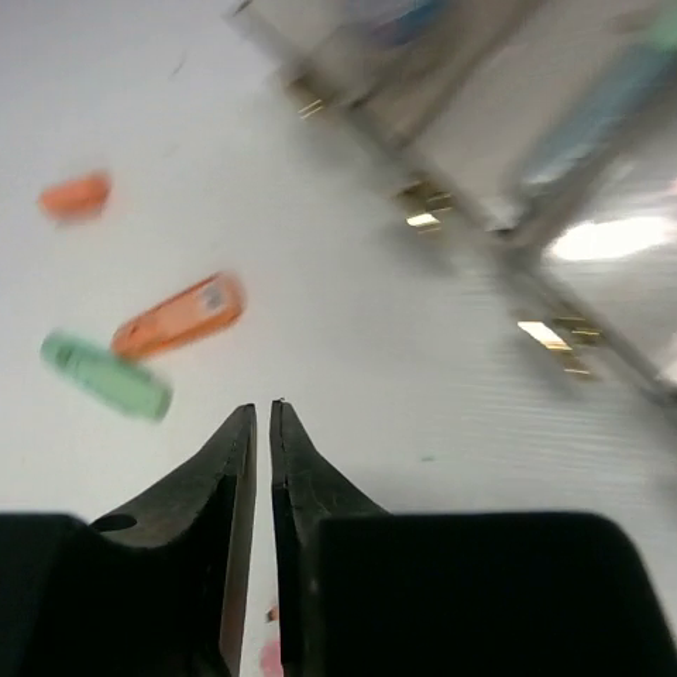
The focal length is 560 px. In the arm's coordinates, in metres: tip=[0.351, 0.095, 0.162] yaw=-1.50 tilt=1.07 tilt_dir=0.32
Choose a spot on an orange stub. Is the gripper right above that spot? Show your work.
Orange stub: at (206, 309)
Spot straight below the gripper: (391, 417)
Gap right in the image ≈ -0.094 m
Gap up in the image ≈ 0.060 m
Image right, in the arm's axes = (cos(yaw), sin(yaw)) = (cos(-1.50), sin(-1.50)) = (0.071, -0.997)
Image up, in the arm's axes = (-sin(yaw), cos(yaw)) = (0.997, 0.071)
Move = gap right × image right + gap up × image up = -0.094 × (0.071, -0.997) + 0.060 × (0.997, 0.071) = (0.053, 0.098) m
Goal = tip + move = (0.351, 0.095) + (0.053, 0.098) = (0.404, 0.193) m
Length of the move = √(0.053² + 0.098²) = 0.111 m
Lined up (within 0.02 m)? 0.111 ≥ 0.02, so no
